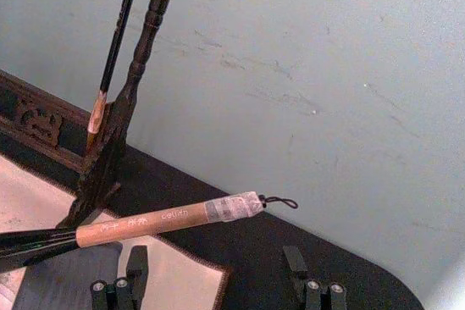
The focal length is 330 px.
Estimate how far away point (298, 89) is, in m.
0.408
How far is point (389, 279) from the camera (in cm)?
42.6
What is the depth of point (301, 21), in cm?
38.1
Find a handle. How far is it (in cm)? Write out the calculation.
Location: (244, 205)
Edges: (76, 239), (261, 202)
Size in pixels = √((261 - 76)² + (239 - 202)²) = 189 px
Actual size ≈ 11.5 cm
Depth = focal length · actual size / size in pixels = 330 · 11.5 / 189 = 20.1 cm
